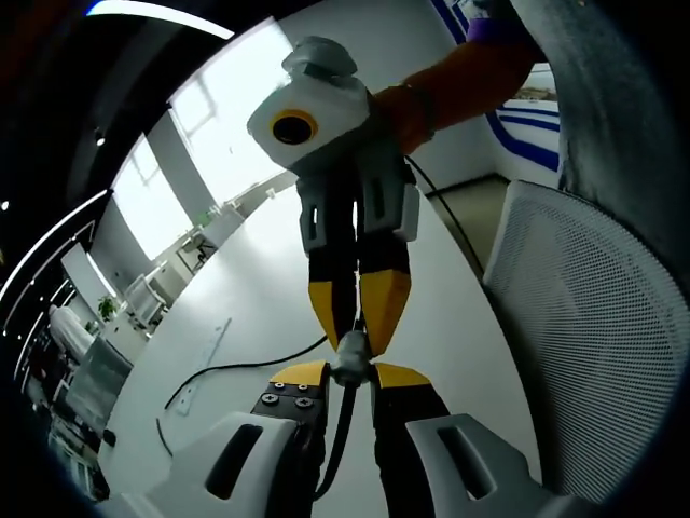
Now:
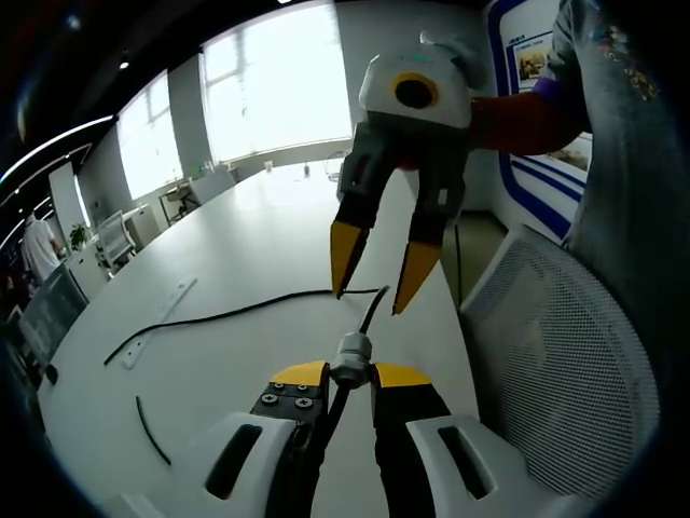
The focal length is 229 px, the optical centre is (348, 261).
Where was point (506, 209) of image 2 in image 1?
[509, 166]
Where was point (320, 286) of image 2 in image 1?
hidden
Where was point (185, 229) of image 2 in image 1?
[209, 274]
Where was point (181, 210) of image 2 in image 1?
[201, 258]
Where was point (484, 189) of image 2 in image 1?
[483, 152]
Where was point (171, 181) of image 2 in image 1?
[183, 234]
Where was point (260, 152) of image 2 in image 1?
[259, 183]
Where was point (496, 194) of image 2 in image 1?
[496, 154]
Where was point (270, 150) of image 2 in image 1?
[268, 178]
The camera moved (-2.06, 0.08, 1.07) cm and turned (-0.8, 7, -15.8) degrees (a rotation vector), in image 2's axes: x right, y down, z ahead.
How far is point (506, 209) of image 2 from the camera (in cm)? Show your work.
Same point in image 1: (509, 166)
Lens distortion: too large to triangulate
Estimated depth ~ 189.8 cm
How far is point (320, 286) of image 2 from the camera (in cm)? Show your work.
Same point in image 1: hidden, so can't triangulate
Estimated depth ~ 42.0 cm
